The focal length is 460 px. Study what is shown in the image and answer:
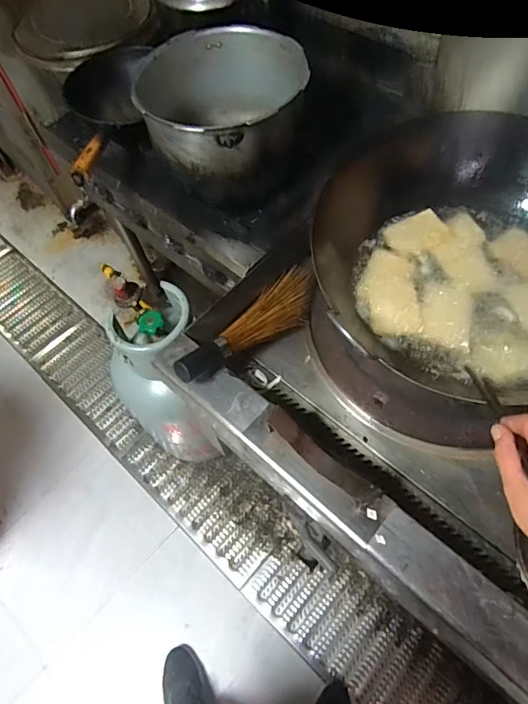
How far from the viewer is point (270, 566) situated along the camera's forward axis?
1.339m

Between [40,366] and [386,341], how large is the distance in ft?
4.924

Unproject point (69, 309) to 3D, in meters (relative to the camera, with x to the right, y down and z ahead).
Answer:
(-0.814, -0.179, 1.911)

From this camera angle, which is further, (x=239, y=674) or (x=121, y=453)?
(x=121, y=453)

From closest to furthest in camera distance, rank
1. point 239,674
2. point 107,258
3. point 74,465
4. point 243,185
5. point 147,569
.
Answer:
point 243,185 → point 239,674 → point 147,569 → point 74,465 → point 107,258

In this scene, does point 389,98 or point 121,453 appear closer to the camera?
point 389,98

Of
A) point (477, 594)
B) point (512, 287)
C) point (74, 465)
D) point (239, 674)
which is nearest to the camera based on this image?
point (477, 594)

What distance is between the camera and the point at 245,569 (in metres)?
1.336

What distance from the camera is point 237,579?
132.4 cm

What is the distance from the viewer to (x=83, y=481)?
4.907 feet

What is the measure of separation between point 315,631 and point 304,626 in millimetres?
33

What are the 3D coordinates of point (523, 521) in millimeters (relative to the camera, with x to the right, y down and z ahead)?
(229, 149, 402)

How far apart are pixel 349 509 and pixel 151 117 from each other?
773mm

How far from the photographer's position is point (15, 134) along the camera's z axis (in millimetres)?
2204

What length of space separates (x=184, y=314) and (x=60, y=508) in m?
0.889

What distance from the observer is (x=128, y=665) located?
1.244 meters

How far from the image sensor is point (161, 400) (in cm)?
117.9

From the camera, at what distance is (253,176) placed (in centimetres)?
91.4

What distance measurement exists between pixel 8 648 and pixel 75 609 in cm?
18.9

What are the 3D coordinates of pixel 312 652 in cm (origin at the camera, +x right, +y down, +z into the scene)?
(12.9, 80.8, 122.7)

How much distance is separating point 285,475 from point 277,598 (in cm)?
79.6

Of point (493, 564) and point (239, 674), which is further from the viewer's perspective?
point (239, 674)

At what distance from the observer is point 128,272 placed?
77.48 inches
